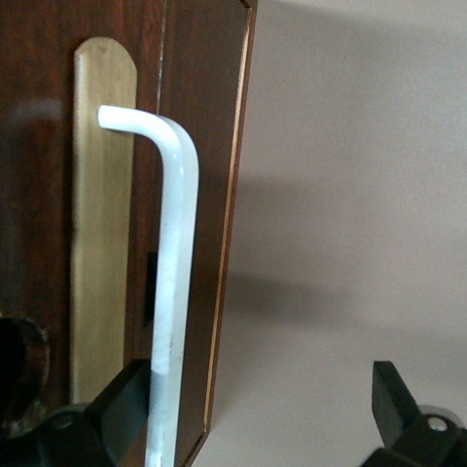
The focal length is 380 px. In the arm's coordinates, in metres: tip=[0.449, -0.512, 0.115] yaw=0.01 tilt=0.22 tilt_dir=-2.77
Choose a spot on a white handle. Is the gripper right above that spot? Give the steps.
White handle: pixel (179, 197)
Spot straight below the gripper: (306, 292)
Offset right in the image ~ -0.016 m
Offset up in the image ~ 0.082 m
Image right, in the arm's axes = (cos(yaw), sin(yaw)) = (cos(0.01), sin(0.01)) = (1.000, 0.010)
Image up, in the arm's axes = (-sin(yaw), cos(yaw)) = (-0.010, 1.000)
Move = offset right * image right + offset up * image up = -0.016 * (1.000, 0.010) + 0.082 * (-0.010, 1.000) = (-0.017, 0.082) m
New position = tip + move = (0.449, -0.512) + (-0.017, 0.082) = (0.432, -0.430) m
Distance to move = sqrt((-0.017)**2 + 0.082**2) = 0.084 m
Lined up (within 0.02 m)? 0.084 >= 0.02, so no
